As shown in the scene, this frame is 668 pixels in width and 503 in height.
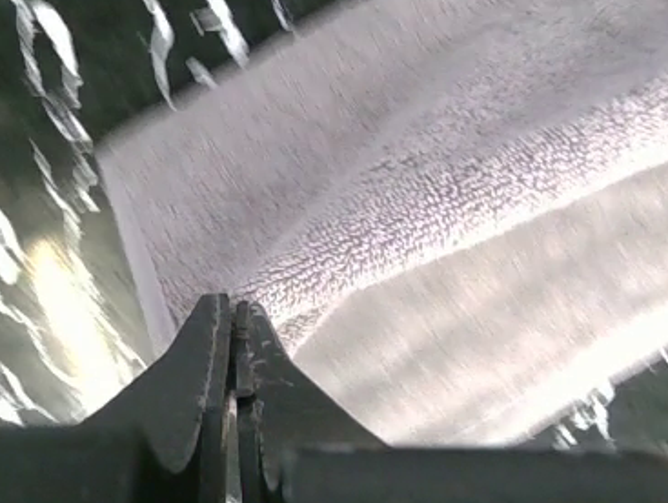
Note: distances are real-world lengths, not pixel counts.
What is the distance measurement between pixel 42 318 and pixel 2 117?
0.088 m

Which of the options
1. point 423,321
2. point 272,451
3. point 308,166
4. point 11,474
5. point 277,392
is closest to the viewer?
point 11,474

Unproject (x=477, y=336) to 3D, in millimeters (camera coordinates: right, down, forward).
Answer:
(67, 40, 347)

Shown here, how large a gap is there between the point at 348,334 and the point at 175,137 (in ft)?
0.391

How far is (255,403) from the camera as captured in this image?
8.9 centimetres

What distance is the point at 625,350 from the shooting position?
37.1 cm

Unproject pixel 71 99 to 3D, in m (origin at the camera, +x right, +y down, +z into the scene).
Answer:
(-0.111, -0.065, 0.289)

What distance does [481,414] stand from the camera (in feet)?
1.163

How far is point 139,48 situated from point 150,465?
27.9 centimetres

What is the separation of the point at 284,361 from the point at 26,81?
23.3 centimetres

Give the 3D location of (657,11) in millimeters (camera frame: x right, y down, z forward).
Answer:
(131, -98, 303)

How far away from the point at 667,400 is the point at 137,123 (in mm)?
295

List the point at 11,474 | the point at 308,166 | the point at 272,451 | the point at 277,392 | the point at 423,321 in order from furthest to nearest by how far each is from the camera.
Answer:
the point at 423,321 → the point at 308,166 → the point at 277,392 → the point at 272,451 → the point at 11,474

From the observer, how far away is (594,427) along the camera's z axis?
1.227 feet

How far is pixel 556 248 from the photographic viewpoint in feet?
1.151

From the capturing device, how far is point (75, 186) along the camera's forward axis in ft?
0.967

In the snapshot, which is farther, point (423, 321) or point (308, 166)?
point (423, 321)

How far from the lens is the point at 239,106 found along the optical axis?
30.1cm

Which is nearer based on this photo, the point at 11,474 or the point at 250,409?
the point at 11,474

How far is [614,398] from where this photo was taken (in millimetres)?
374

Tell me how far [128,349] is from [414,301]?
13.3cm

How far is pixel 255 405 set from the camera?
0.089m

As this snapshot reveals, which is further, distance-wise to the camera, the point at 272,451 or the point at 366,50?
the point at 366,50
